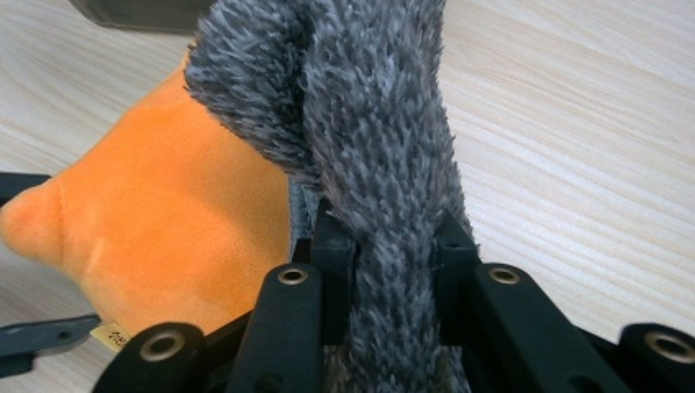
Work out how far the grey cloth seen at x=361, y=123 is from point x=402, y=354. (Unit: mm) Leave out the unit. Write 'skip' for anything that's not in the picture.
48
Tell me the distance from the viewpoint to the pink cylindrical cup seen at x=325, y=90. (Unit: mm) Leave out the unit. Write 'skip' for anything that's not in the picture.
skip
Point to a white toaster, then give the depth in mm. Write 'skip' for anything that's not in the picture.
skip
